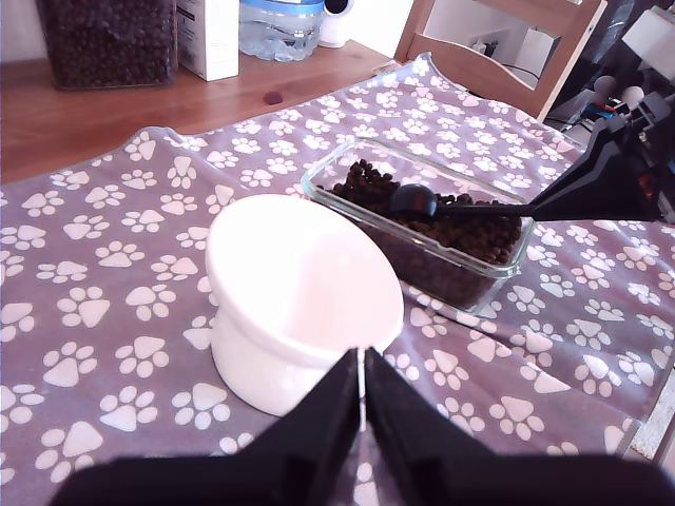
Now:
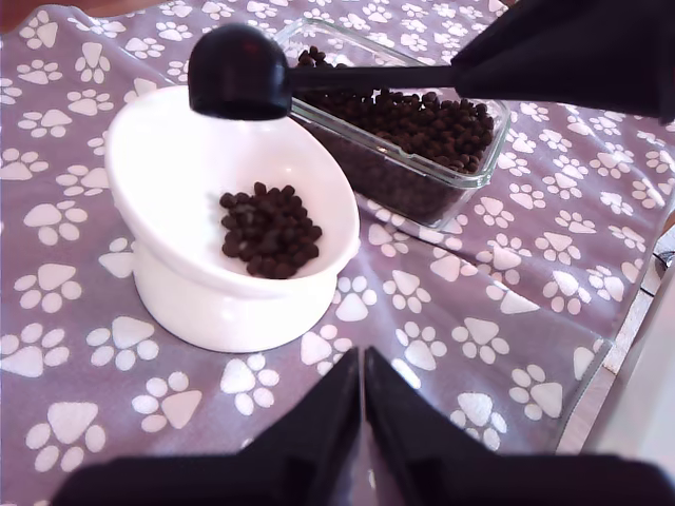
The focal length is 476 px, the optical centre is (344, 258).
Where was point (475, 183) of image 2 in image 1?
[505, 273]
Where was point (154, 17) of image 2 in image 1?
[230, 134]
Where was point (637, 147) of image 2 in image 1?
[662, 241]
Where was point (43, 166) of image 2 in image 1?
[140, 255]
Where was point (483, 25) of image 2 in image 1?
[511, 134]
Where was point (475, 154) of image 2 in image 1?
[505, 247]
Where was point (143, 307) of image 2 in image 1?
[219, 375]
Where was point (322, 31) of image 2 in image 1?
[370, 146]
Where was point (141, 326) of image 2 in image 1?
[216, 391]
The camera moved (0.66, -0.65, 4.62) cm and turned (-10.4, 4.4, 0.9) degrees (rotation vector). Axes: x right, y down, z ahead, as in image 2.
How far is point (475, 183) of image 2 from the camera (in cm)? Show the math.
In image 1: (505, 273)
Lens distortion: small
Corrected for the turn = (505, 273) rotated by (10.4, -4.4, -0.9) degrees = (466, 184)
Disparity in x = 466 − 475 = -9 px, too small to triangulate
Estimated depth ≈ 30.2 cm
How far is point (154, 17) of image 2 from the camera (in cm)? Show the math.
In image 1: (230, 134)
Lens distortion: small
Corrected for the turn = (230, 134) rotated by (10.4, -4.4, -0.9) degrees = (178, 34)
Disparity in x = 178 − 154 = 24 px
Pixels from centre = 178 − 344 = -166 px
Depth = (focal length × move right − pixels from centre × move ahead) / disparity = (476 × 0.66 − (-166) × 4.62) / 24 = (314.16 − (-766.92)) / 24 = 1081.08 / 24 = 45.0 cm
